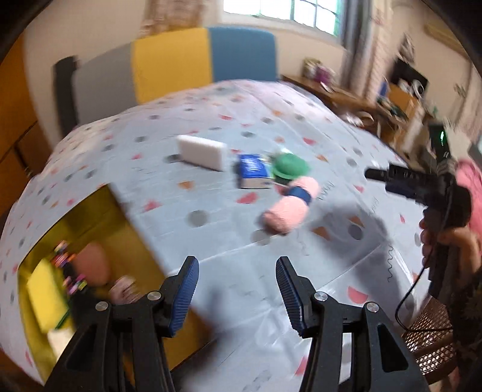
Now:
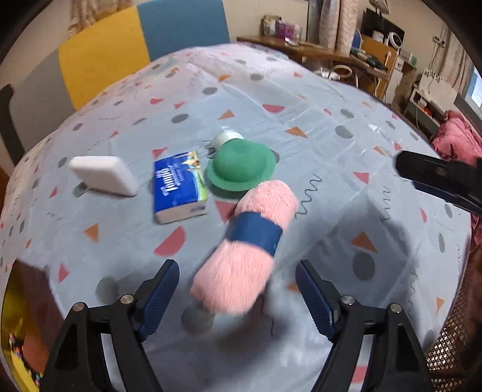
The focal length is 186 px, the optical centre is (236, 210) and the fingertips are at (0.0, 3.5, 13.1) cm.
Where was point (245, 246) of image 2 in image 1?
[296, 197]
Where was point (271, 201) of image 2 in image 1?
[307, 184]
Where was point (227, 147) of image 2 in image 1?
[284, 156]
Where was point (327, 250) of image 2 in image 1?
[333, 218]
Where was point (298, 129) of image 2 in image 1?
[322, 156]
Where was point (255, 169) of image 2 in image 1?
[299, 170]
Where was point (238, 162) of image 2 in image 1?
[290, 164]
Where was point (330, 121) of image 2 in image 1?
[344, 155]
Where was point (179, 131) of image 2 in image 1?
[248, 142]
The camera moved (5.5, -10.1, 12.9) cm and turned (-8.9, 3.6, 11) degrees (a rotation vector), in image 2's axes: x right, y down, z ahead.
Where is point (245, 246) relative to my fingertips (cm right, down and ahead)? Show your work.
Match in image 1: (296, 197)
Lens distortion: small
Without the rotation = (296, 197) rotated by (8.9, -3.6, -11) degrees = (278, 158)
Disparity in y = 158 - 246 = -88 px
Pixels from centre = 158 - 210 = -52 px
Depth = (focal length * move down - pixels from centre * move ahead) / disparity = (186 * (-10.1) - (-52) * 12.9) / (-88) = (-1878.6 - (-670.8)) / (-88) = -1207.8 / (-88) = 13.7 cm
Right of the camera = (x - centre x) * depth / focal length = (245 - 236) * 13.7 / 186 = 0.7 cm
Down from the camera = (y - centre y) * depth / focal length = (246 - 210) * 13.7 / 186 = 2.7 cm
Offset = (right, down, depth) - fingertips = (0.7, 2.7, 13.7) - (0.0, 3.5, 13.1) = (0.7, -0.8, 0.6) cm
Is that point where the fingertips would close? maybe
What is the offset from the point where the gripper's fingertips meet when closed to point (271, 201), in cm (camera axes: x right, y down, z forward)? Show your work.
Match in image 1: (307, 184)
Lens distortion: too large to triangulate
Depth ~ 15.6 cm
Right of the camera = (x - centre x) * depth / focal length = (271 - 236) * 15.6 / 186 = 2.9 cm
Down from the camera = (y - centre y) * depth / focal length = (201 - 210) * 15.6 / 186 = -0.8 cm
Offset = (right, down, depth) - fingertips = (2.9, -0.8, 15.6) - (0.0, 3.5, 13.1) = (2.9, -4.3, 2.5) cm
Is that point where the fingertips would close? no
